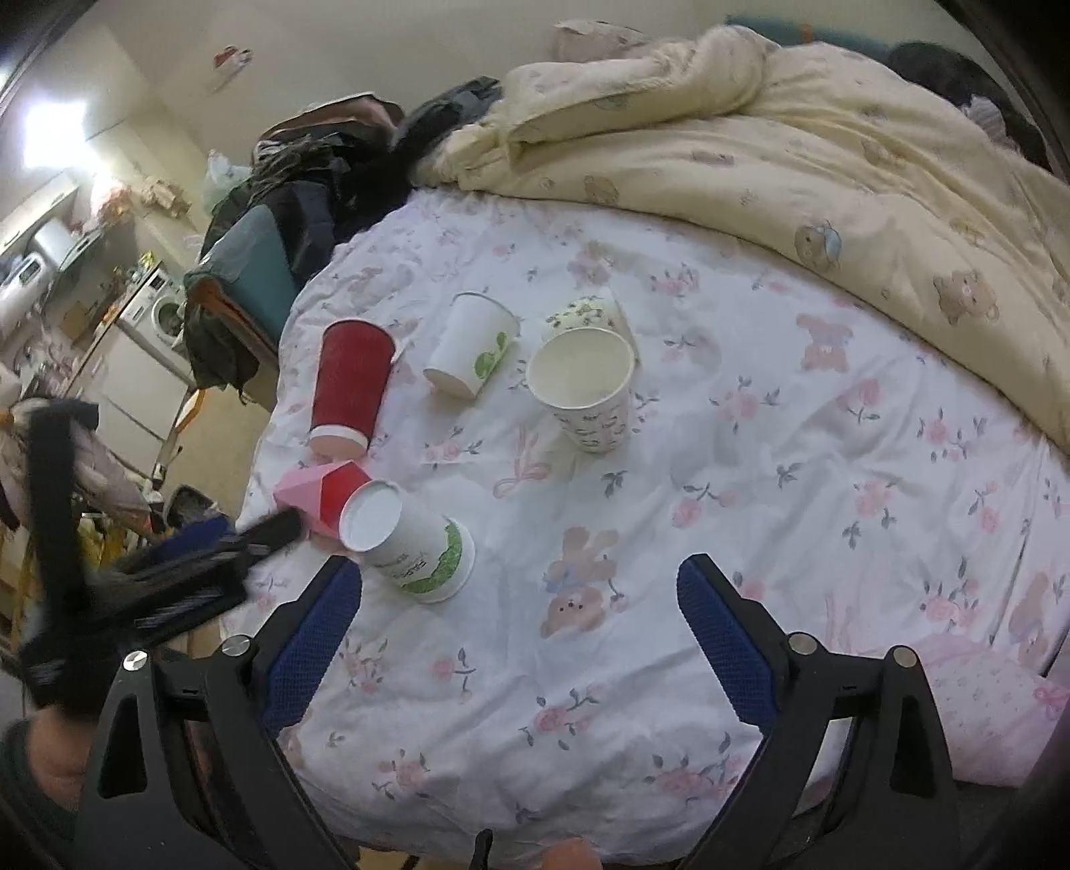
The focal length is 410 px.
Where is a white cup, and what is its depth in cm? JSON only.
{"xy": [581, 373], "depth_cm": 27.0}
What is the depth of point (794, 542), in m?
0.207
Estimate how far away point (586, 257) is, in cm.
43.5
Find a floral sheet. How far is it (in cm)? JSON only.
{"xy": [867, 490], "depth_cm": 19.5}
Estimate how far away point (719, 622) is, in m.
0.084
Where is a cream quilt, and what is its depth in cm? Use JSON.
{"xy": [808, 152], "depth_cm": 30.7}
